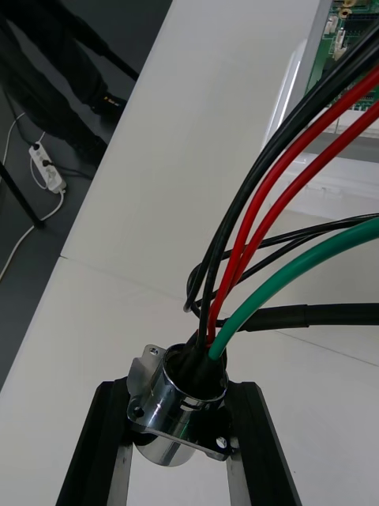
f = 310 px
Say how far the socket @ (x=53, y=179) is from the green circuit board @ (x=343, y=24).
Looks like 49.5 inches.
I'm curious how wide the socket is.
2.7 inches, roughly.
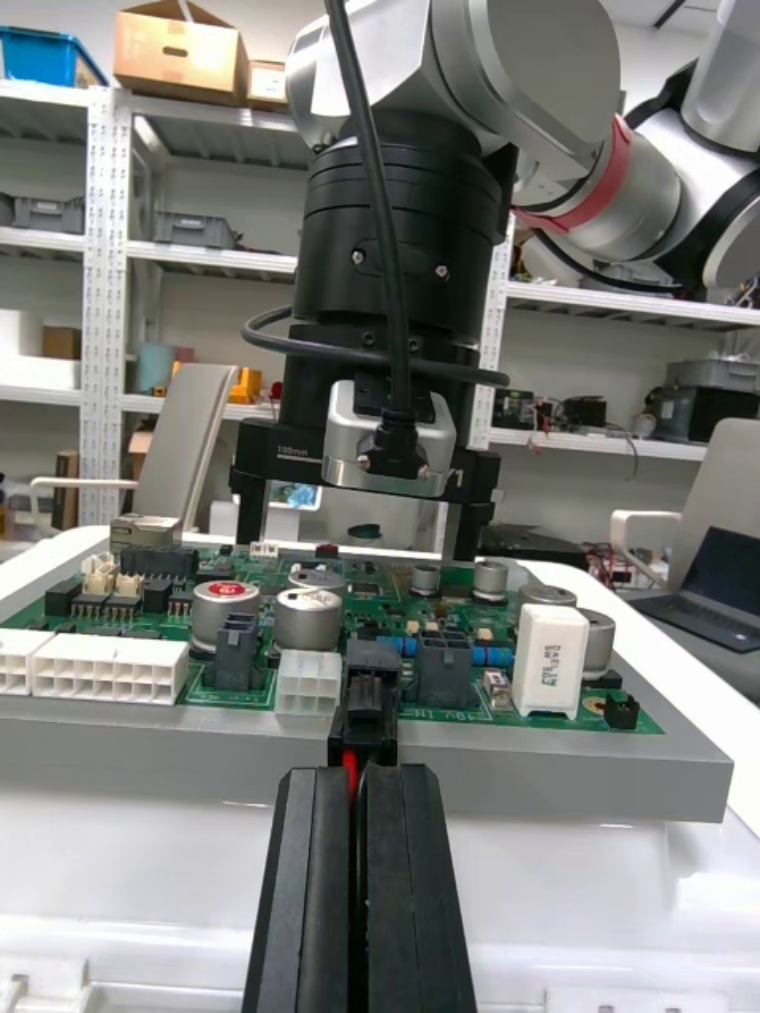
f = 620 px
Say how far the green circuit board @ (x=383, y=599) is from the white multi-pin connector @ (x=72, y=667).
Looks like 4.6 inches.
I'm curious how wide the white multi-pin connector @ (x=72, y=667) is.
0.6 inches, roughly.
